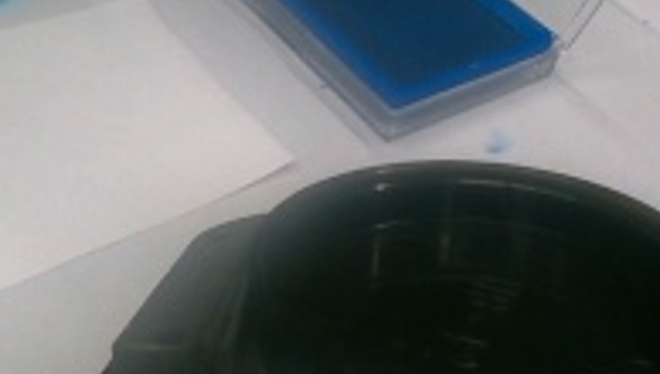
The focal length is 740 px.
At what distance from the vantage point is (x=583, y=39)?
1.046 ft

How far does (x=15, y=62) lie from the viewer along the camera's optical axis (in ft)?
0.862

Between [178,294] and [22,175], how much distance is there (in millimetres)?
164

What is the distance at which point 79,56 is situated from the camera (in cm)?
27.0

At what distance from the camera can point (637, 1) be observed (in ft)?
1.142

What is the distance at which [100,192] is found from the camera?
0.746 feet

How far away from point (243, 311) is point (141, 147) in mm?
168

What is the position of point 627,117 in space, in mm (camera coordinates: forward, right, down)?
(284, 118, -28)

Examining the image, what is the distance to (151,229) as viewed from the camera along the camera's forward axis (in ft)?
0.721

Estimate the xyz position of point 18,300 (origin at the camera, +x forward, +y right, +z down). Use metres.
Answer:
(0.199, -0.080, 0.030)

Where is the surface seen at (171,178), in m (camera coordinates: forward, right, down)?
(0.234, -0.047, -0.002)

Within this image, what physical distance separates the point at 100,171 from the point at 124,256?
1.35 inches

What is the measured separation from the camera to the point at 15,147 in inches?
9.28

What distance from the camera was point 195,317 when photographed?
0.076 m

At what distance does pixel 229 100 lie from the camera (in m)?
0.263

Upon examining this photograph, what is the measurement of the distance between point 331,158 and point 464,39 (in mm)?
75

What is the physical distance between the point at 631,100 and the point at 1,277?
23.4 centimetres
